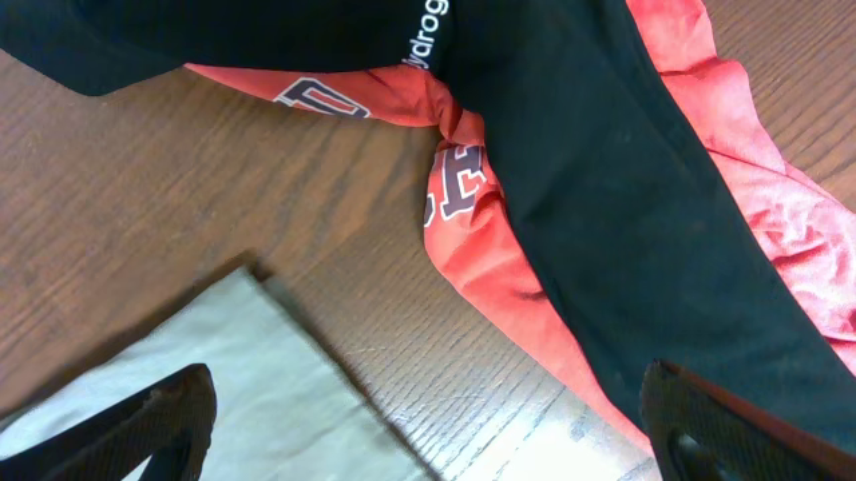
Checking: how far is the grey garment @ [298, 426] from my camera right now? Answer in meters. Round it. -> approximately 0.25 m
Relative to my fingertips, how far to the side is the grey garment @ [298, 426]? Answer in meters. Round it. -> 0.07 m to the left
If I want the jaws centered on the grey garment @ [298, 426] vertically in the wrist view, how far up or down do I go? Answer in meters. Round it. -> 0.13 m down
